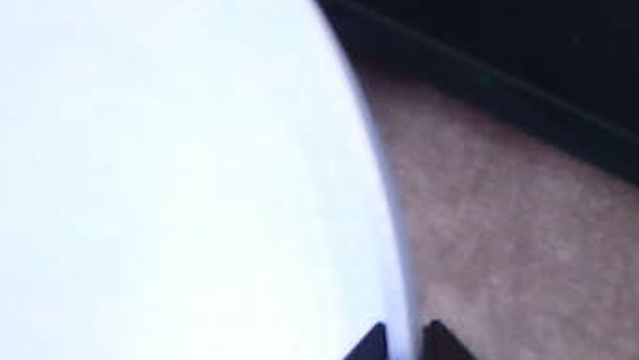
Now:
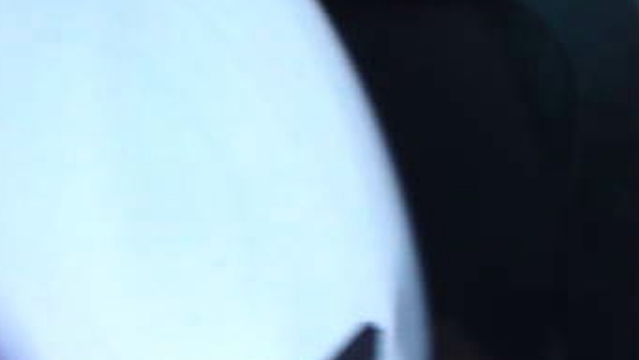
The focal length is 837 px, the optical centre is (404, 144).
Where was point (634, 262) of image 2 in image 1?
out of view
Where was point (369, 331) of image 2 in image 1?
on the gripper
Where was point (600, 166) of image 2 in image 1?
out of view
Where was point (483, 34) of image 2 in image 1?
out of view
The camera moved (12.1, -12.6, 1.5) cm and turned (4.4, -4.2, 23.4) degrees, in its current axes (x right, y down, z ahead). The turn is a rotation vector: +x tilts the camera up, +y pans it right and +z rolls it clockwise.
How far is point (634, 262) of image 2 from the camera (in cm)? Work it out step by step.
Same point in image 1: out of view, so can't triangulate
Depth by eye ~ 12.4 cm
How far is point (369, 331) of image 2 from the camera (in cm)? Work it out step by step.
Same point in image 1: it moves with the camera, so can't triangulate
Depth by eye ~ 11.5 cm
